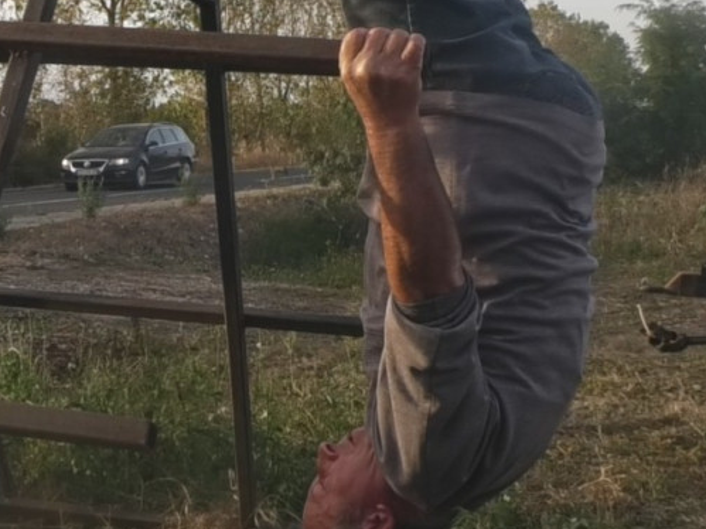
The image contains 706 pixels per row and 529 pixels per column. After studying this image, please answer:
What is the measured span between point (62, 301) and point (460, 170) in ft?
6.15

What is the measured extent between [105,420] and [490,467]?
2.10ft

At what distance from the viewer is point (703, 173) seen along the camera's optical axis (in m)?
23.2

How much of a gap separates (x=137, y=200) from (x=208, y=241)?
195 inches

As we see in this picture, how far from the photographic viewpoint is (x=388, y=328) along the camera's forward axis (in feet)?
7.13

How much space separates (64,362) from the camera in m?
7.61

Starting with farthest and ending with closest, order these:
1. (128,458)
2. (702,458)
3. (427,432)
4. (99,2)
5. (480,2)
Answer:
(99,2)
(702,458)
(128,458)
(480,2)
(427,432)

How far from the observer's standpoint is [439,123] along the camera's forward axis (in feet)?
8.23

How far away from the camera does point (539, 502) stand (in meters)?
6.41

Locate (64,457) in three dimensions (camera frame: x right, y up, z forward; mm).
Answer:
(-1031, -684, 5203)

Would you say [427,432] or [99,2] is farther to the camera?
[99,2]

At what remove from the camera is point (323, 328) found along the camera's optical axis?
3.56m

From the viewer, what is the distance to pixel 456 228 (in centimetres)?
219

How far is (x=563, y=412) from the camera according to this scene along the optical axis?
248cm

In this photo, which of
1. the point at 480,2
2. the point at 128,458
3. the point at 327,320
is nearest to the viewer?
the point at 480,2

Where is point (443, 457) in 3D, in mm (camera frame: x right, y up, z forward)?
(133, -287, 2228)

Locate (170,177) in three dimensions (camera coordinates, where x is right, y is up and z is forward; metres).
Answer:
(-3.37, 1.61, 26.57)

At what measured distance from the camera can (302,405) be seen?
6959mm

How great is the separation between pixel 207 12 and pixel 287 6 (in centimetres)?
2029

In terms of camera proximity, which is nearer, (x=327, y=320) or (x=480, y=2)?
(x=480, y=2)

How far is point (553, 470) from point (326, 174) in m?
11.0

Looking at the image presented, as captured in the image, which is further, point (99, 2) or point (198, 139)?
point (198, 139)

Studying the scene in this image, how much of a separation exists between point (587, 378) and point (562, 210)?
24.0 feet
